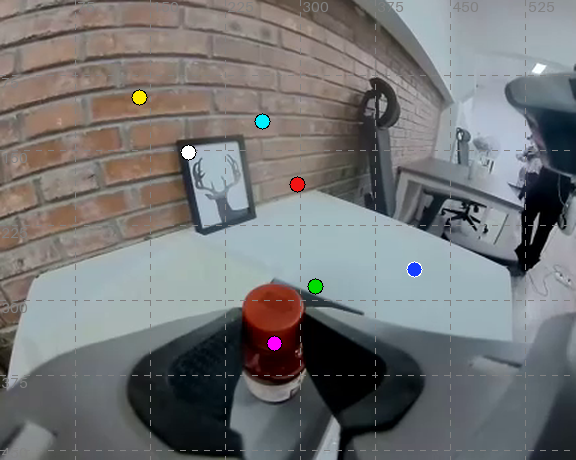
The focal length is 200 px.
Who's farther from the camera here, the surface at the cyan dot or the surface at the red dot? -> The surface at the red dot.
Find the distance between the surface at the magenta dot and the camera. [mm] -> 91 mm.
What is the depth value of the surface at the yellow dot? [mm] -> 262 mm.
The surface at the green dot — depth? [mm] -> 315 mm.
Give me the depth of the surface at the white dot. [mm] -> 354 mm.
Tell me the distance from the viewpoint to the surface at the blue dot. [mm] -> 352 mm.
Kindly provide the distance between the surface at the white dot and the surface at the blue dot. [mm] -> 498 mm.
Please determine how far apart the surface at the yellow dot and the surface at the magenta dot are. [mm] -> 428 mm.
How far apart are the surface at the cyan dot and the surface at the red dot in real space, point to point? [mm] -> 234 mm.
